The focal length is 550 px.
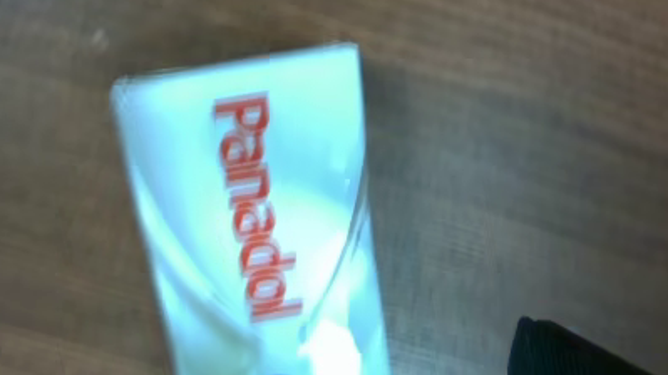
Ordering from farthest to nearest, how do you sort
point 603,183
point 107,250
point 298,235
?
1. point 603,183
2. point 107,250
3. point 298,235

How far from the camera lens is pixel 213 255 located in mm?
112

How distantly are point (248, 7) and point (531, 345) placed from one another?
93 millimetres

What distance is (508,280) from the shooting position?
0.162m

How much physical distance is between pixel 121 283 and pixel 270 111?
2.68 inches

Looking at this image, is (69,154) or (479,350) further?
(479,350)

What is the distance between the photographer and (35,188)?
12.8 cm

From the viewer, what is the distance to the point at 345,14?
0.436 feet

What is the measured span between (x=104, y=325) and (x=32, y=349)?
0.020 metres

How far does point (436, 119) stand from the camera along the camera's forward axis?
0.145 metres

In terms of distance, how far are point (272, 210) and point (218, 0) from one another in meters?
0.054

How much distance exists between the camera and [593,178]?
6.25 inches

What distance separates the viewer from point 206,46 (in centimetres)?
12.8

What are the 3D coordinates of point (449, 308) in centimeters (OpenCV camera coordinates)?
(3.2, 3.4, 16.1)

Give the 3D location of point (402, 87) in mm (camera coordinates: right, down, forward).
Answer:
(17, -26, 141)

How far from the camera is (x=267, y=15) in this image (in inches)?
5.08

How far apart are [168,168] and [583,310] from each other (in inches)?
5.06

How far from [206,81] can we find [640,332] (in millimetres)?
149

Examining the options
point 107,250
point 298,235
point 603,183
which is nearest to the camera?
point 298,235

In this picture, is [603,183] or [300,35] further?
[603,183]

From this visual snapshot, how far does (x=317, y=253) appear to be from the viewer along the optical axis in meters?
0.116

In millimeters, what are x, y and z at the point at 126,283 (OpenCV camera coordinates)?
(-55, 25, 140)
